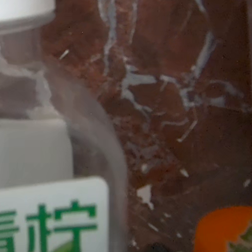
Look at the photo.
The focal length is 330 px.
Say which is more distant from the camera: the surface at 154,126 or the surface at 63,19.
the surface at 154,126
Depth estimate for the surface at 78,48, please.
4.2 inches
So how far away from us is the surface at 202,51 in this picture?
4.8 inches
